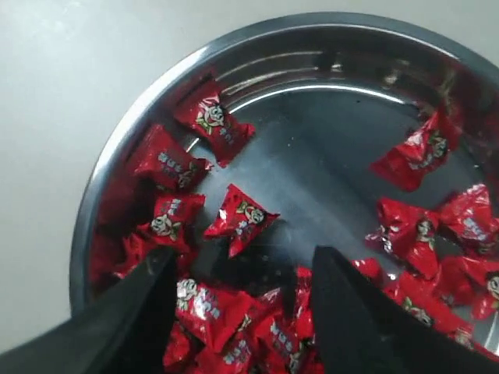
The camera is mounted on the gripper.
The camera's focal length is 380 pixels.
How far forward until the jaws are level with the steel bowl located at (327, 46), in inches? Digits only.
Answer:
4.2
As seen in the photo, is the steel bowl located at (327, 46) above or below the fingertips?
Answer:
above
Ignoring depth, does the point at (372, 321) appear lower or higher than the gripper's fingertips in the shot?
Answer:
lower
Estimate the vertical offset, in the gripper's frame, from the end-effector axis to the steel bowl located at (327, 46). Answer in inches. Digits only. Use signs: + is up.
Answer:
2.5
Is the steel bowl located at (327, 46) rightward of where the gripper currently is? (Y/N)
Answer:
Y
